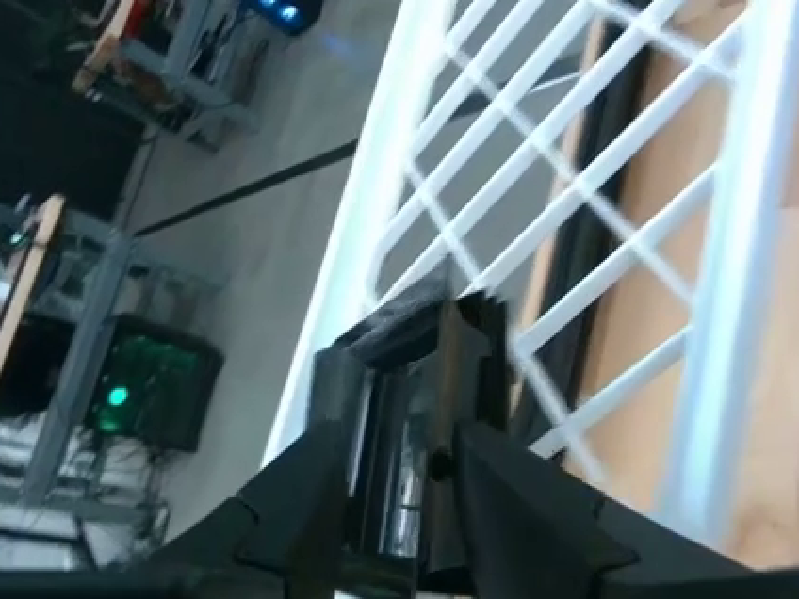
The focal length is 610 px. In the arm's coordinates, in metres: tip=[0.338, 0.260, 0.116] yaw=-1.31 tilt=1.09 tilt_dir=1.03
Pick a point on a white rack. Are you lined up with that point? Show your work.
White rack: pixel (752, 63)
Where the gripper would land if lowered straight down: (790, 504)
Error right in the picture ≈ 0.057 m, after correcting for the viewing angle (in raw pixels, the point is left of the landing spot)
Error up in the picture ≈ 0.067 m
Picture right, in the arm's axes = (cos(yaw), sin(yaw)) = (cos(-1.31), sin(-1.31)) = (0.258, -0.966)
Picture up, in the arm's axes = (-sin(yaw), cos(yaw)) = (0.966, 0.258)
Move = error right * picture right + error up * picture up = 0.057 * (0.258, -0.966) + 0.067 * (0.966, 0.258) = (0.079, -0.038) m
Goal = tip + move = (0.338, 0.260) + (0.079, -0.038) = (0.417, 0.222) m
Length of the move = sqrt(0.079^2 + (-0.038)^2) = 0.088 m
Lined up (within 0.02 m)? 0.088 >= 0.02, so no
